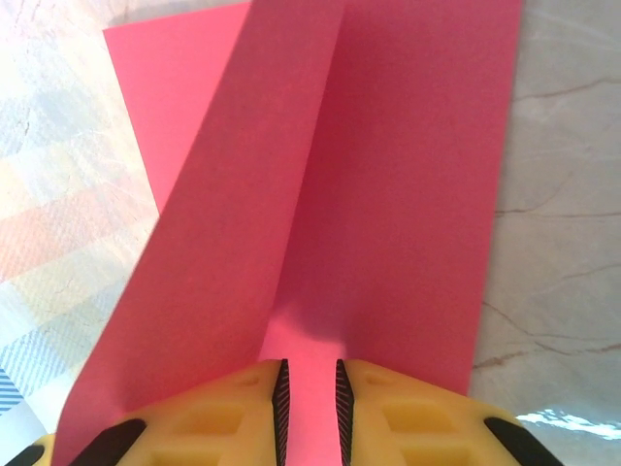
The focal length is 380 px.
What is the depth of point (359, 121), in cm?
6.5
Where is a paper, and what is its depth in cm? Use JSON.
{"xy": [378, 281], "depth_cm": 7.6}
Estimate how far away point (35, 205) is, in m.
0.179
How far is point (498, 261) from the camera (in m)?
0.065
